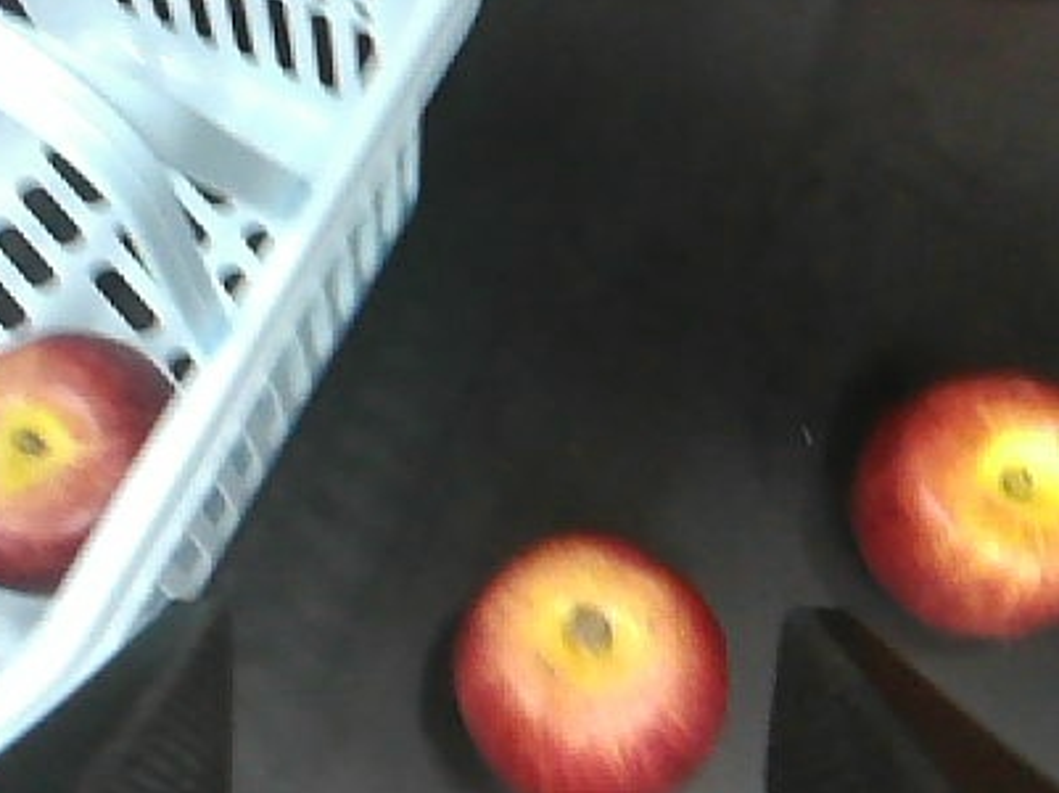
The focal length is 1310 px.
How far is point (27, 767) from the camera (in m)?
0.086
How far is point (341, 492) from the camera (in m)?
0.447
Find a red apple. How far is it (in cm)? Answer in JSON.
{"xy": [996, 487], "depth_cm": 37.9}
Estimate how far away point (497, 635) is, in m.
0.367
